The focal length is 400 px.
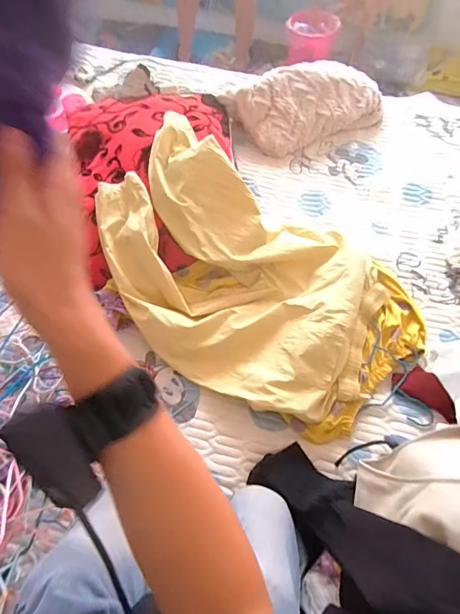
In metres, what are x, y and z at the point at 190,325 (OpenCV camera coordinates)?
(-0.081, 0.038, 0.835)

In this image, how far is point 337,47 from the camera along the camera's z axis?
2072mm

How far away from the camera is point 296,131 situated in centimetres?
116.6

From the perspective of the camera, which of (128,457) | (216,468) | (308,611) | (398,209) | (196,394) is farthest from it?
(398,209)

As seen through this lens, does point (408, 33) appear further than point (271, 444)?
Yes

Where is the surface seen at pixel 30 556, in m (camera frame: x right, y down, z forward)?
(-0.329, 0.410, 0.661)

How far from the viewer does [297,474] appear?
2.427ft

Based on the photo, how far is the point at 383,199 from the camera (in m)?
1.100

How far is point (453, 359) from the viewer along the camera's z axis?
2.755ft

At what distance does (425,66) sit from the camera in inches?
80.02

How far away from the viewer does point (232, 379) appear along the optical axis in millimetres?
814

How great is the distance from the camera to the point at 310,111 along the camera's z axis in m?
1.165

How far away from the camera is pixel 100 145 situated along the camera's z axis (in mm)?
984

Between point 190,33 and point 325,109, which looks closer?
point 325,109

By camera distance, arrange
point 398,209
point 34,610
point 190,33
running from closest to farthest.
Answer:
point 34,610 < point 398,209 < point 190,33

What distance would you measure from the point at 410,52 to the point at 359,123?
1228 millimetres

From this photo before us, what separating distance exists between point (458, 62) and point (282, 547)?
233.6cm

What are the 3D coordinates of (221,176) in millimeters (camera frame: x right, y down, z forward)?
(-20, -292, 903)

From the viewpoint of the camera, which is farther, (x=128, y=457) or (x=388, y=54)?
(x=388, y=54)

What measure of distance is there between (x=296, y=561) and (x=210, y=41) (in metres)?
2.234

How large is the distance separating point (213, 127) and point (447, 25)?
5.425 feet

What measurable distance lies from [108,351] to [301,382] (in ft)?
1.886

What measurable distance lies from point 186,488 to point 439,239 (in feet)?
3.261
